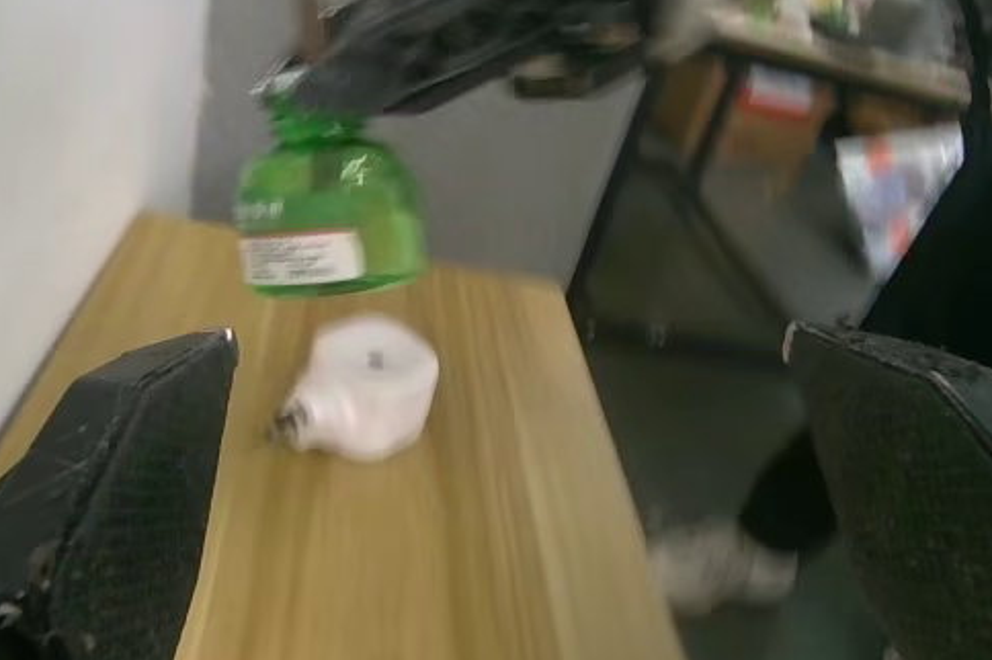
Edge to edge, the green liquid bottle spans 45 mm.
